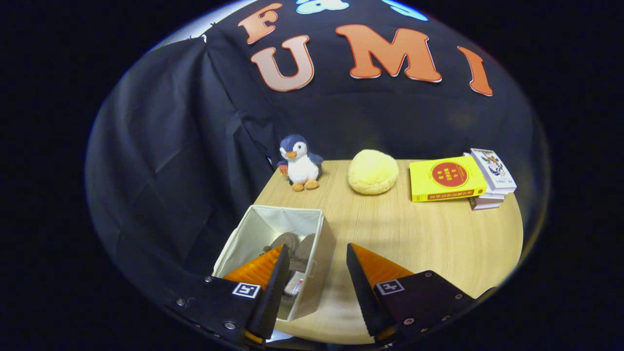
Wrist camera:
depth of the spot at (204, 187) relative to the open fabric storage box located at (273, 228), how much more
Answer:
It's 10.3 inches deeper.
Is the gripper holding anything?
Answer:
No, the gripper's jaws are open and not holding anything.
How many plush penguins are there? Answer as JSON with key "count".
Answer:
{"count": 1}
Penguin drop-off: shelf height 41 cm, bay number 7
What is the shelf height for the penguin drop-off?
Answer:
The shelf height for the penguin drop-off is 41 cm.
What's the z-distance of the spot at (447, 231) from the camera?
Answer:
It's roughly 12.1 inches from the lens.
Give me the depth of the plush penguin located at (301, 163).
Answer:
21.6 inches, roughly.
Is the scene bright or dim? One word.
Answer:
Bright
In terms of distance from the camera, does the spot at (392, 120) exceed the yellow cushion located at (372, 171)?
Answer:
Yes
